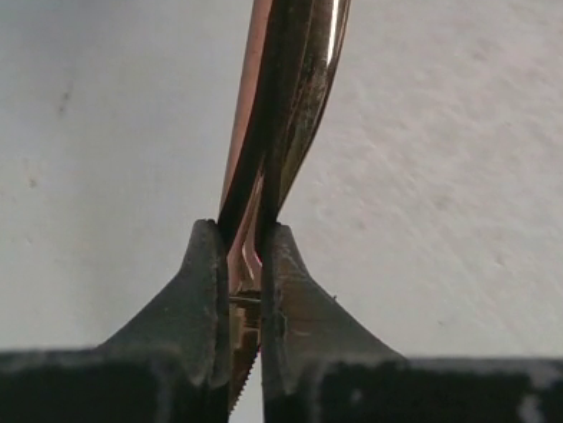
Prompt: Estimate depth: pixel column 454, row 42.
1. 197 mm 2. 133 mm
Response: 1. 197 mm

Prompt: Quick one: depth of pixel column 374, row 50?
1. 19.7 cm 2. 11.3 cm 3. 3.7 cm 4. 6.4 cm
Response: 1. 19.7 cm

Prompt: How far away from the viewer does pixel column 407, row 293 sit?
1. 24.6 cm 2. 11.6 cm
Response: 1. 24.6 cm

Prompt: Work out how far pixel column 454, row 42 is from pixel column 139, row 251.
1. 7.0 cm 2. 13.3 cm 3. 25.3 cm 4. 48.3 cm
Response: 2. 13.3 cm

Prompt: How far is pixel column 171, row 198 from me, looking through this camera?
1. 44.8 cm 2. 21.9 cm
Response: 2. 21.9 cm

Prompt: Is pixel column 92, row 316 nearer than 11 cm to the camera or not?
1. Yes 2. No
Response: 2. No

